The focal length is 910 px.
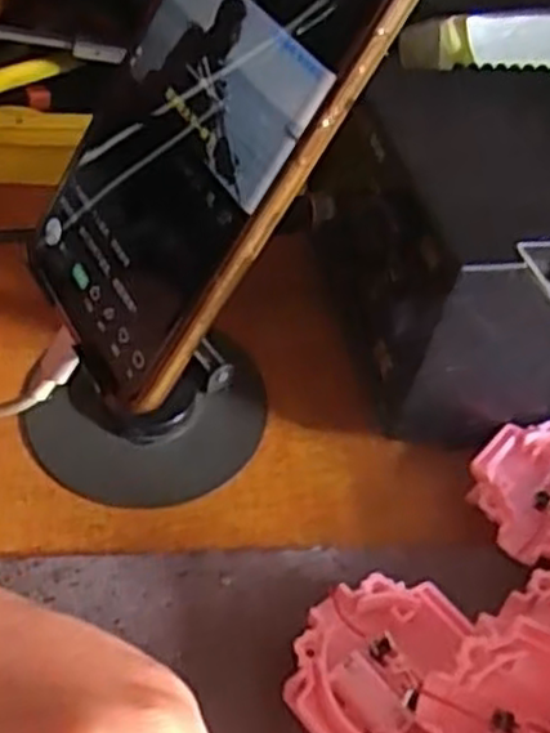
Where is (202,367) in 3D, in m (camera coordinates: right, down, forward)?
(-0.025, -0.001, 0.321)

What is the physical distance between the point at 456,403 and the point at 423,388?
0.066 feet

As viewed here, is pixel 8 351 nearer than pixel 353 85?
No

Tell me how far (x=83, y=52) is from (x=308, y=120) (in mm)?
255

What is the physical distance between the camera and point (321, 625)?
26.4 centimetres

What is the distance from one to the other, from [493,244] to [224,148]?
87 millimetres

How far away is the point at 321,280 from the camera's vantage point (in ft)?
1.16

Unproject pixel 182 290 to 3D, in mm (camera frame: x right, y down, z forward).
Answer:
(-24, -20, 240)

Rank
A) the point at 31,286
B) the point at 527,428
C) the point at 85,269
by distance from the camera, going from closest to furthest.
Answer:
the point at 85,269, the point at 527,428, the point at 31,286

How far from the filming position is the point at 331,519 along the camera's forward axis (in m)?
0.31

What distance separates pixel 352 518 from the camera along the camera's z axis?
0.31 meters

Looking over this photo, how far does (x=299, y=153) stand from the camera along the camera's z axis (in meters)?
0.21

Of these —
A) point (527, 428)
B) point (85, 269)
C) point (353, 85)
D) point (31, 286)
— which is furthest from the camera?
point (31, 286)

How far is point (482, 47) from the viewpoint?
0.38 m

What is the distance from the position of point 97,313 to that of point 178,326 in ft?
0.11

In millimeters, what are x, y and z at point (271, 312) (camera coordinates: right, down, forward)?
(-1, -22, 358)

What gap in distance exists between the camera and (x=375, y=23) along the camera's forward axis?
0.19m

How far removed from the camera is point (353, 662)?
256mm

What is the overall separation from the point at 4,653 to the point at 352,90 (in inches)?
5.29

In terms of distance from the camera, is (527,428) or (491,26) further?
(491,26)

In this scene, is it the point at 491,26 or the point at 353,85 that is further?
the point at 491,26

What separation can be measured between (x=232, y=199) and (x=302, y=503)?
0.409ft

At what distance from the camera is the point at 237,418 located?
13.39 inches
